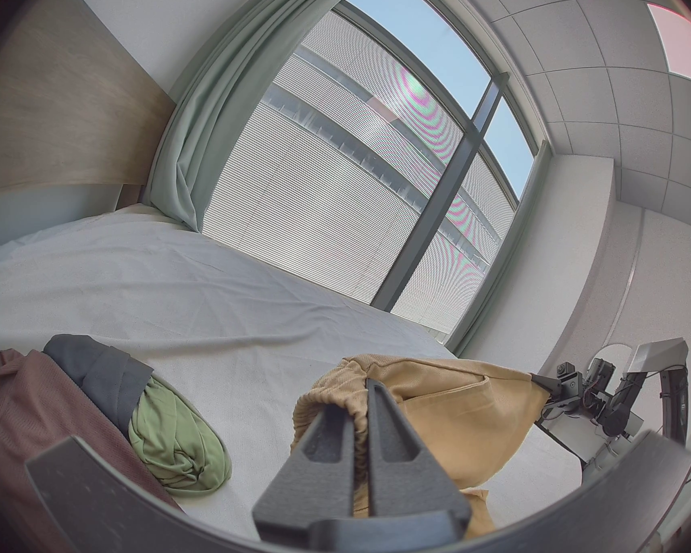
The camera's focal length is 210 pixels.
Question: the camera and point (220, 150) less than 0.38 meters apart?
Answer: no

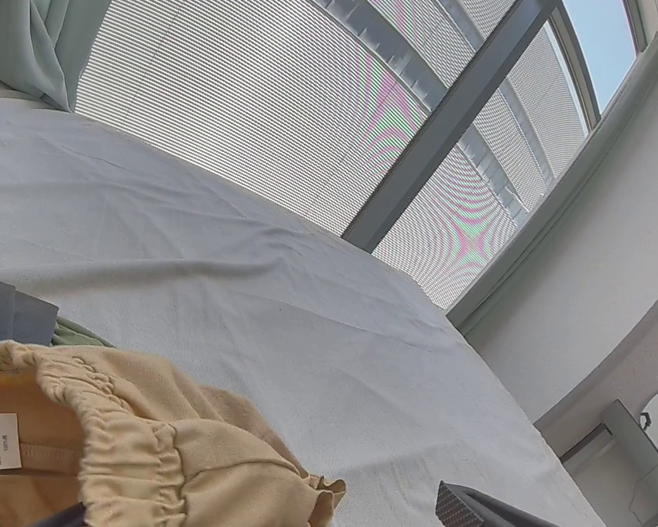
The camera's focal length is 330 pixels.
Question: the camera and point (569, 225) less than 1 meter apart?
Answer: no

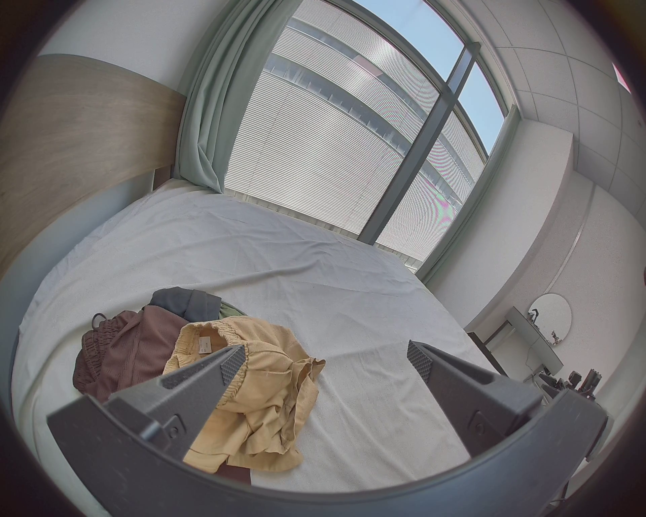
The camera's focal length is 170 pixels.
Question: the camera and point (258, 393) less than 0.3 meters apart?
Answer: yes

